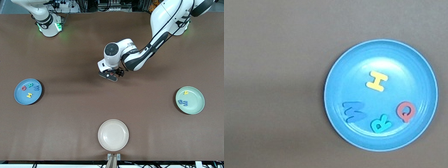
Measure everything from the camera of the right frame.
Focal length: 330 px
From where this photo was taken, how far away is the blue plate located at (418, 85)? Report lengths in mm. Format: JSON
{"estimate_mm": 589}

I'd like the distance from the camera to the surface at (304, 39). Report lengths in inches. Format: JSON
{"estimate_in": 23.2}

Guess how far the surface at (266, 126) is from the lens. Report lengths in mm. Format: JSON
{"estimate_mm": 610}

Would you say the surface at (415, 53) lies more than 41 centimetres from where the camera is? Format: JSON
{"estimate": true}

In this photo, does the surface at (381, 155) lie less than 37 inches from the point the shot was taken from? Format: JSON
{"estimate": true}

